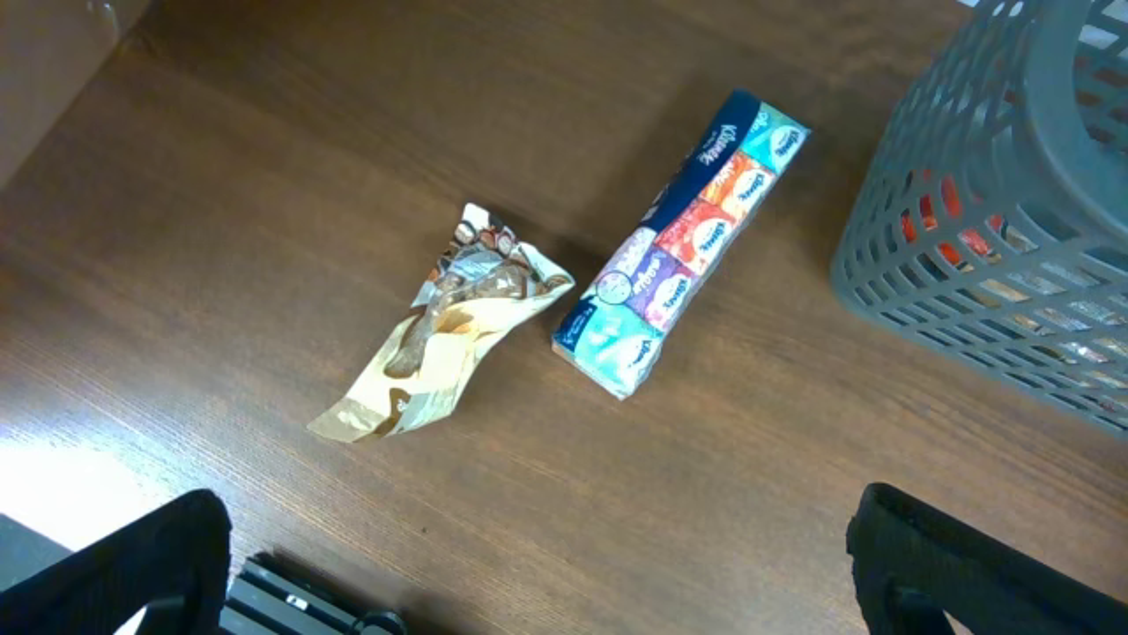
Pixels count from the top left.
How broad is the colourful tissue pack at (608, 337)? No need to be exact. Spell it out.
Seven centimetres.

